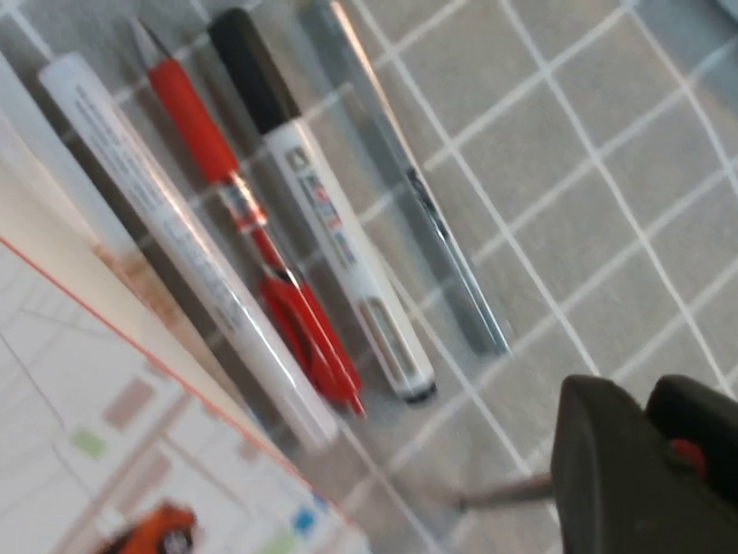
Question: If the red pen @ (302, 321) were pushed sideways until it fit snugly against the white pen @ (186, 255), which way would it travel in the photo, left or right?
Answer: left

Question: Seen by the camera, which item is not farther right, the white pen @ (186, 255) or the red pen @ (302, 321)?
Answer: the white pen

